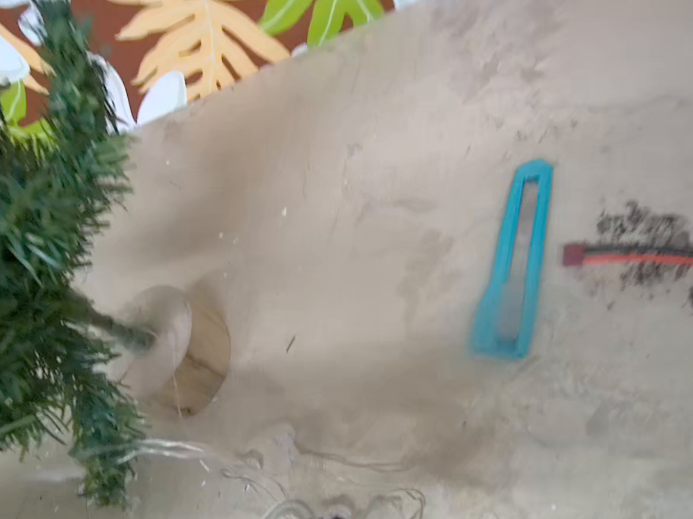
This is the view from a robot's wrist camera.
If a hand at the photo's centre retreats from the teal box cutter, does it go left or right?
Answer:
left
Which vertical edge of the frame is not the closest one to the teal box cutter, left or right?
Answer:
left
